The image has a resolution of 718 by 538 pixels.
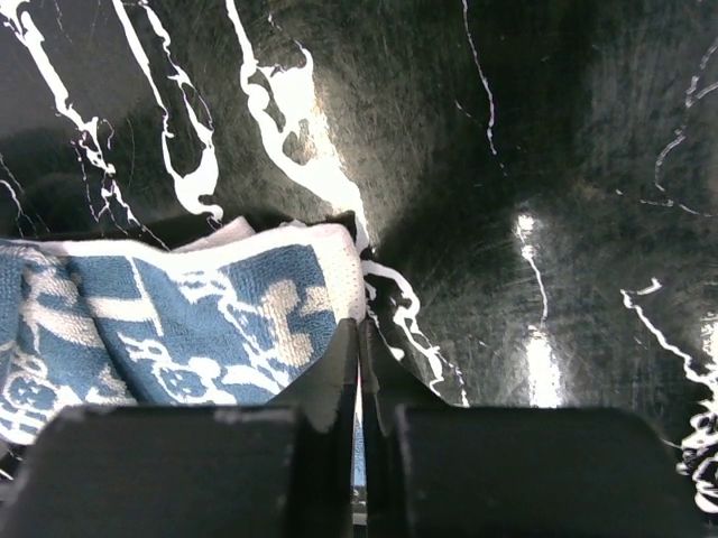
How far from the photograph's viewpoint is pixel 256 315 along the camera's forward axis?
15.9cm

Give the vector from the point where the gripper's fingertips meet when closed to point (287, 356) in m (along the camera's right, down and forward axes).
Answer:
(-0.027, 0.012, 0.018)

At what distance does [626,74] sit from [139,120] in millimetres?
138

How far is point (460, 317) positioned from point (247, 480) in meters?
0.127

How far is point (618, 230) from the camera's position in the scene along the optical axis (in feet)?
0.402

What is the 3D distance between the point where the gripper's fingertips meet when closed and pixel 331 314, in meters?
0.011

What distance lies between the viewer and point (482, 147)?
0.119 m

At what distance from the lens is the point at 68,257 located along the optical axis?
0.169 m

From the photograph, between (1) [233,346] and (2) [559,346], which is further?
(1) [233,346]

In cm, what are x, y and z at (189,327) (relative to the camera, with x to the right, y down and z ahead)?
(-6.9, 2.1, 17.3)

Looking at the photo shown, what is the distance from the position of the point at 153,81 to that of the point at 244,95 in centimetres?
2.9

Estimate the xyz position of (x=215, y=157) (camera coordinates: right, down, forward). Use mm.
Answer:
(-47, -37, 139)

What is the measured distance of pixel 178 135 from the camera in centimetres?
13.8

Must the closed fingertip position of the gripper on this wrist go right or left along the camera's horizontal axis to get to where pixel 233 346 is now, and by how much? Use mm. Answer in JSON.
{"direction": "left", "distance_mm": 49}

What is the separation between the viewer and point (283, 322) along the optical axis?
6.24 inches

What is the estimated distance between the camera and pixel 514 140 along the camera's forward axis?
0.117 metres

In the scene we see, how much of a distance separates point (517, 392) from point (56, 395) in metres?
0.215

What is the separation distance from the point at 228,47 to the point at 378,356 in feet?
0.307

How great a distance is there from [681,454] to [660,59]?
14.0 cm

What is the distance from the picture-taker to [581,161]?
0.115 meters

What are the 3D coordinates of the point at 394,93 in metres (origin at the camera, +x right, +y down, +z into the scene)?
(0.008, -0.048, 0.117)

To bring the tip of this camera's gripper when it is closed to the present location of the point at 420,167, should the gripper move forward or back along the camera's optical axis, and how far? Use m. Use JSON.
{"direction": "back", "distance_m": 0.023}

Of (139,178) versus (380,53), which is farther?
(139,178)

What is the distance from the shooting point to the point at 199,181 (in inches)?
5.73

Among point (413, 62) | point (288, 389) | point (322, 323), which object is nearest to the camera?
point (288, 389)

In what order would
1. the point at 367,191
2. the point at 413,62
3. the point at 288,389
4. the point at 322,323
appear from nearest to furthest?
the point at 288,389, the point at 413,62, the point at 367,191, the point at 322,323

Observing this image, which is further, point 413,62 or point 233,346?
point 233,346
